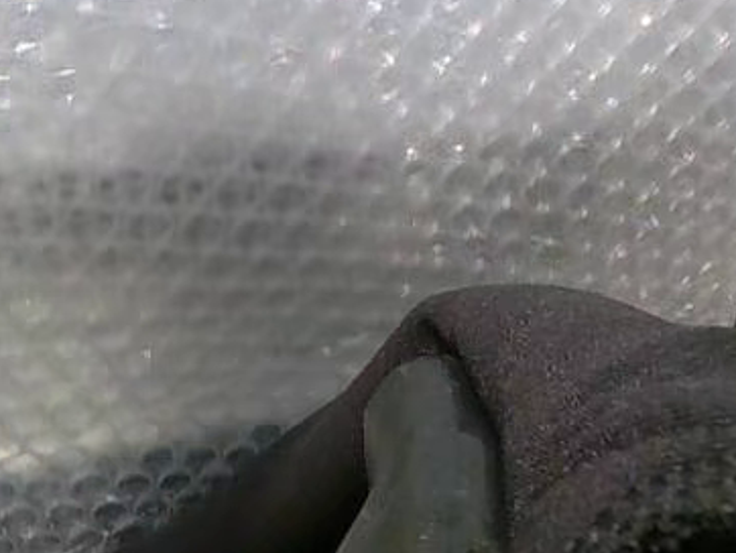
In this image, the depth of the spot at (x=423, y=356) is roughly 0.10 m.
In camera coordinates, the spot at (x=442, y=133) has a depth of 0.17 m.
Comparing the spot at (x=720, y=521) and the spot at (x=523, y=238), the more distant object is the spot at (x=523, y=238).
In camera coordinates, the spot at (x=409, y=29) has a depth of 0.16 m.
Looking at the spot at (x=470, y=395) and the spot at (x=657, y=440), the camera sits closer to the spot at (x=657, y=440).
